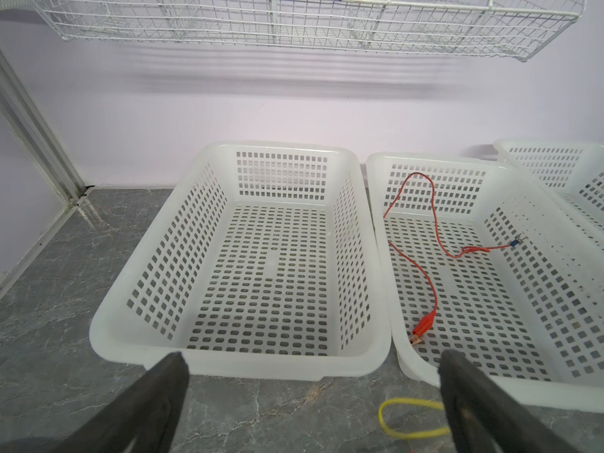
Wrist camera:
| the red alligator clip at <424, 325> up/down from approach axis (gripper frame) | Down: 16.7 centimetres. |
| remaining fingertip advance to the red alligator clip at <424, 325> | 17.2 centimetres. |
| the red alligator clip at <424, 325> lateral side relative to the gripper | Right. |
